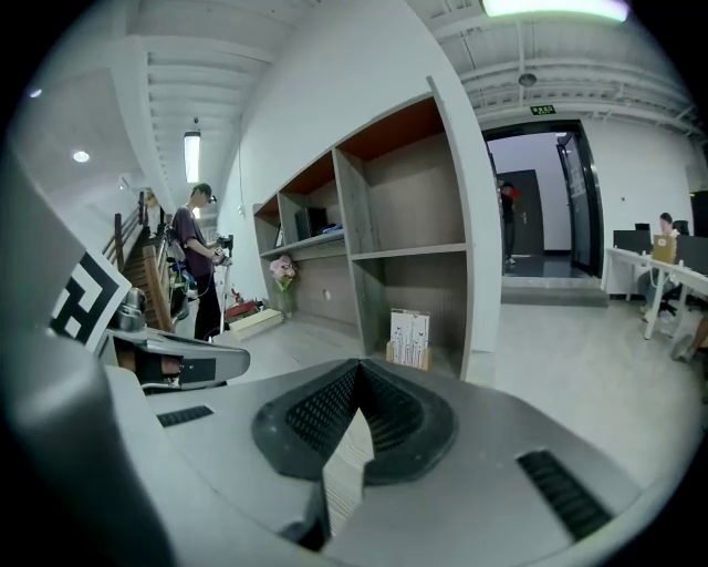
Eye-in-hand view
camera depth of the card stand at 409,338:
361 mm
camera depth of the point at 403,334:
370 mm
camera depth of the point at 318,310:
782 mm
camera depth of the point at 250,205:
1294 mm
camera depth of the point at 310,182:
518 mm
camera depth of the point at 357,309:
412 mm
depth at the point at 259,236:
758 mm
estimated depth of the point at 490,325:
336 mm
